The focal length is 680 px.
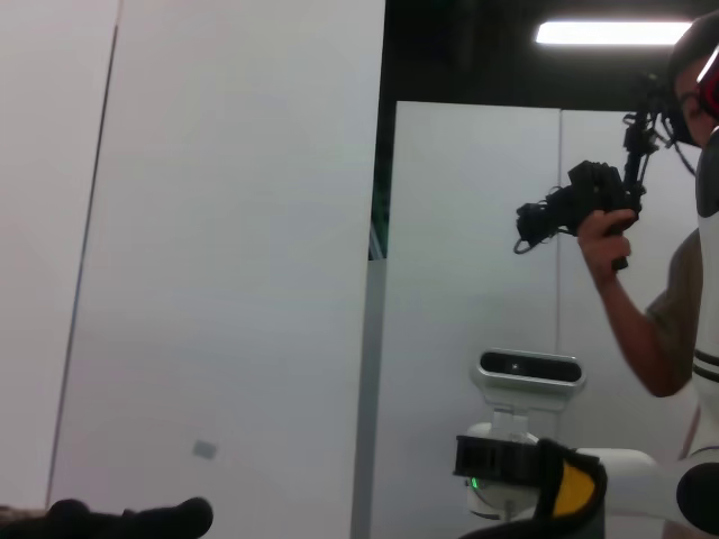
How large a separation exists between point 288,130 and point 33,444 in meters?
0.544

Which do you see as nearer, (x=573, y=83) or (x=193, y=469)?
(x=193, y=469)

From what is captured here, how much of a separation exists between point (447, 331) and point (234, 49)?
2.710 feet

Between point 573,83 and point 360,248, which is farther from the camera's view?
point 573,83

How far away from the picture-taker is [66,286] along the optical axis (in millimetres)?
931

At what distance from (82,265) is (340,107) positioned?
1.418ft

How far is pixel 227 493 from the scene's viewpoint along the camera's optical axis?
3.004 ft

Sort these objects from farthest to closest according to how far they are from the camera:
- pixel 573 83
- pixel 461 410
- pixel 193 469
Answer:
1. pixel 573 83
2. pixel 461 410
3. pixel 193 469

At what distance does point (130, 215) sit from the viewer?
972mm

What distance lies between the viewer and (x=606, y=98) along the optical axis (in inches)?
191.74

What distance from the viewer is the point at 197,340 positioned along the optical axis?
37.27 inches

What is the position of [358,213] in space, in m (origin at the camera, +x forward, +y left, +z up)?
(0.992, -0.010, 0.086)

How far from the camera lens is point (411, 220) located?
5.363ft

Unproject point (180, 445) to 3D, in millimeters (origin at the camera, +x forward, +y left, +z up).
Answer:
(922, 230, -231)

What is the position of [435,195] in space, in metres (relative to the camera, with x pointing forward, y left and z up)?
(1.645, -0.200, 0.186)

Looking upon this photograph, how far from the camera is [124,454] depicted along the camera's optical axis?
91.5 centimetres

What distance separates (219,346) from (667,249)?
1.148 m

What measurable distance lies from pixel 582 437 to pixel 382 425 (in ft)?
1.456

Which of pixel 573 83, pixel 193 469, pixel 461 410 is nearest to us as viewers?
pixel 193 469

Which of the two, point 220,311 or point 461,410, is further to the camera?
point 461,410

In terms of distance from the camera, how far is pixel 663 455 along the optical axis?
60.02 inches

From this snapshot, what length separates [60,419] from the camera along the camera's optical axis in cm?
91.4

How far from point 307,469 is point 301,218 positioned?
0.351m
